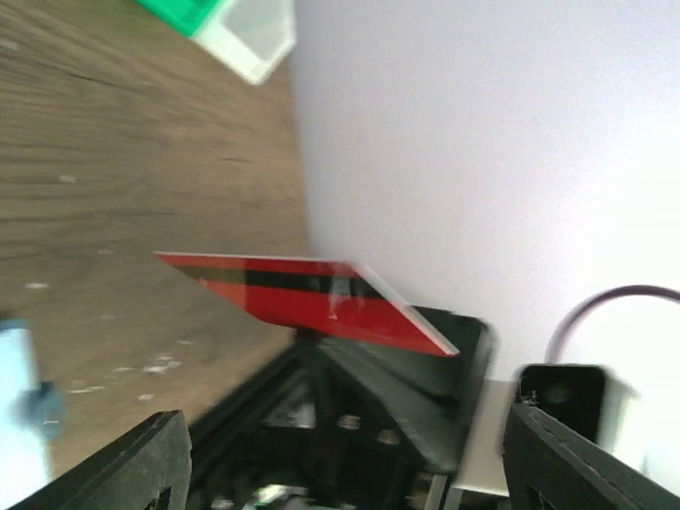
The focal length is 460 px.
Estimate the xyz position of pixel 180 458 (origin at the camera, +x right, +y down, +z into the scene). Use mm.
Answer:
(-31, 39, 86)

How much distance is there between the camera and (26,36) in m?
0.300

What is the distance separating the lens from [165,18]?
0.394 m

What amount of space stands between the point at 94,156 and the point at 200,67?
0.624 ft

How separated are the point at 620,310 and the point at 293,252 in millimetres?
497

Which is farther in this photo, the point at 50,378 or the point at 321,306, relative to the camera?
the point at 50,378

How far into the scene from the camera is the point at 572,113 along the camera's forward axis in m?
0.655

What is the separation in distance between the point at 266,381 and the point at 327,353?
440 mm

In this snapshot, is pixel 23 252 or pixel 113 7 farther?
pixel 113 7

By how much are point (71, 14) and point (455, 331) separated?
0.350 meters

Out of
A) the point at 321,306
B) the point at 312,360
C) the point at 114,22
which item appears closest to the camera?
the point at 321,306

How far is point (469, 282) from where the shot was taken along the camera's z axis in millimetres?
732

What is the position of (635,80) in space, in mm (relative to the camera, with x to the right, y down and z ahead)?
(407, -240, 624)

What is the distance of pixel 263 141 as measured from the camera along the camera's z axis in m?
0.609

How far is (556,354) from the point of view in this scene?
0.706 m

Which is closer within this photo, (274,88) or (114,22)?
(114,22)

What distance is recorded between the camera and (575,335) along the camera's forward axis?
698mm

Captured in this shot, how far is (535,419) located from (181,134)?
1.437 feet

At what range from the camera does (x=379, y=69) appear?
72.5cm

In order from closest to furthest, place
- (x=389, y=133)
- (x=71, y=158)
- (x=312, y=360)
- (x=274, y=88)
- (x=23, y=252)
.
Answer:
(x=312, y=360), (x=23, y=252), (x=71, y=158), (x=274, y=88), (x=389, y=133)

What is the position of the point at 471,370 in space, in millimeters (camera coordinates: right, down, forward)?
(58, 51, 198)

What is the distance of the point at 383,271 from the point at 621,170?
382 millimetres

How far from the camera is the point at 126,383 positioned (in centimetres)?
35.4
